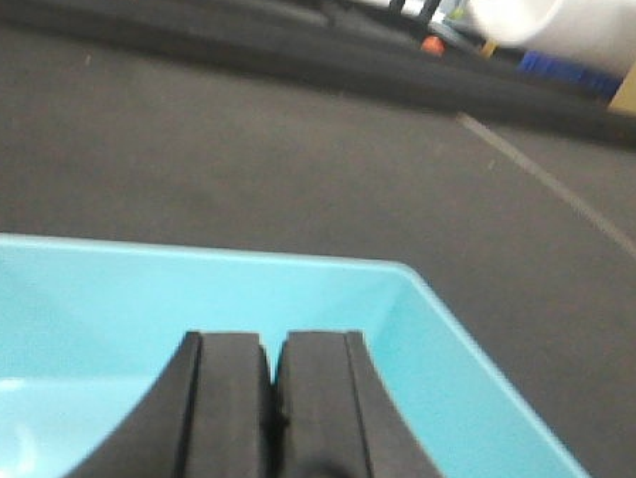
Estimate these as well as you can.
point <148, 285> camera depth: 431 millimeters
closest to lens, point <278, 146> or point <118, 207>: point <118, 207>
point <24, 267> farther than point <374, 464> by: 311 millimeters
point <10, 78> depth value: 796 millimeters
